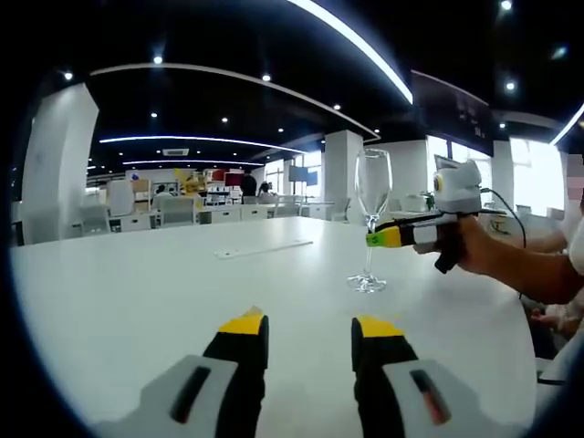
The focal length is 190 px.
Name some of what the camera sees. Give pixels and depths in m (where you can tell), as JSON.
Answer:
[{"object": "flat white strip", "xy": [262, 249], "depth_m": 0.531}, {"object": "white worktop", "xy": [137, 292]}]

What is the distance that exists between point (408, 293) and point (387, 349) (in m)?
0.26

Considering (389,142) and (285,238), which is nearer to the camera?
(285,238)

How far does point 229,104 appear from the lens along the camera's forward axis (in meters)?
3.06

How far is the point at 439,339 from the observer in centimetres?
15.7

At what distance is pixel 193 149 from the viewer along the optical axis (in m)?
5.08

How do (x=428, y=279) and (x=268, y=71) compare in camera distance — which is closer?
(x=428, y=279)

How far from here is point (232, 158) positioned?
19.069ft

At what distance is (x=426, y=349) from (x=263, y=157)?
615.9cm

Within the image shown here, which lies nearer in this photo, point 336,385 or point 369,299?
point 336,385

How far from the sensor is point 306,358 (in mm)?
158

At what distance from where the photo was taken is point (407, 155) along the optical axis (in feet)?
14.02

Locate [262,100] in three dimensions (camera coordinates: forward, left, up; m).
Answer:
(3.079, 0.825, 2.346)

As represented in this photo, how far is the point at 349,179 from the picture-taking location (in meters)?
4.39

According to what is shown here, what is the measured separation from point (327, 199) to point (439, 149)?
3.16 meters

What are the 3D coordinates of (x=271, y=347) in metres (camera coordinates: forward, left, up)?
(0.172, 0.036, -0.129)

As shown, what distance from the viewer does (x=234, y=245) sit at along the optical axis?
1.856 feet

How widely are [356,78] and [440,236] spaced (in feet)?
10.22
